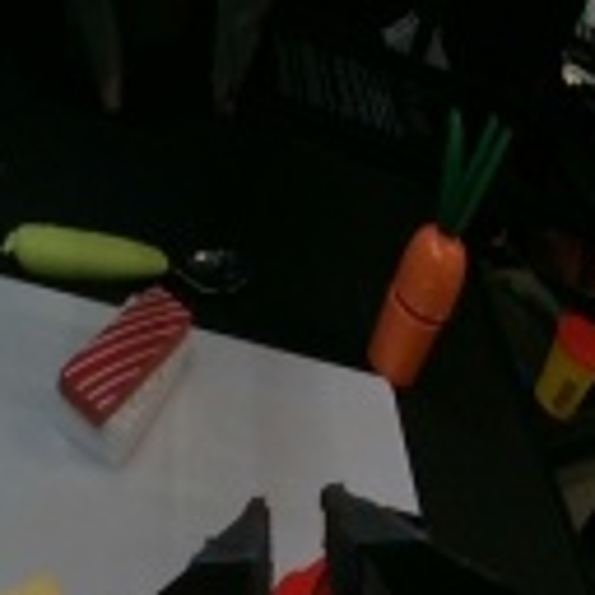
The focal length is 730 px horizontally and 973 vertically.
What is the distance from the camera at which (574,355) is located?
785mm

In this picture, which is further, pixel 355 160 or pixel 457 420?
pixel 355 160

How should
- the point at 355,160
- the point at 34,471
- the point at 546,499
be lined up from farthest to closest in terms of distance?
the point at 355,160
the point at 546,499
the point at 34,471

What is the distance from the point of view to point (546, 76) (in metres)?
0.798

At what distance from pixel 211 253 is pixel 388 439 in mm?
141

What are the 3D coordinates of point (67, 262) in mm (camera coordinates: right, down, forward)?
(-127, -14, 406)

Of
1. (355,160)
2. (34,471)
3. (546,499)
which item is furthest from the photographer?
(355,160)

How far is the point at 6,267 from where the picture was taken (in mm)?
402

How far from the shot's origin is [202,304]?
44.0cm

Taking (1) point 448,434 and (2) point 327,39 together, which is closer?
(1) point 448,434

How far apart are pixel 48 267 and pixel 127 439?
0.109m

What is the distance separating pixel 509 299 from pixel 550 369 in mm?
132

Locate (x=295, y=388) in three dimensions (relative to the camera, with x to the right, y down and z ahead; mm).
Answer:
(-1, 40, 422)

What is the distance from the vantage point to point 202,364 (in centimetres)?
40.6

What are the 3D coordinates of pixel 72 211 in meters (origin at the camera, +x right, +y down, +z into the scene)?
(-0.138, -0.039, 0.452)

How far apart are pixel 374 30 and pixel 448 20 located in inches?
3.01

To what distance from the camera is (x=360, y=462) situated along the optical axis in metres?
0.404

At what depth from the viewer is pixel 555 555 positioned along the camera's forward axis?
0.416 metres

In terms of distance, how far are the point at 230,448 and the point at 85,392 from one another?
0.086 m

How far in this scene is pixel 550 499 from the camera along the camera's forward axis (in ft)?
1.463

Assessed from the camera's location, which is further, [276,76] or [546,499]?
[276,76]

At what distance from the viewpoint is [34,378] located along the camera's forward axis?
0.358m

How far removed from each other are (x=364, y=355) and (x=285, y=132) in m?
0.193
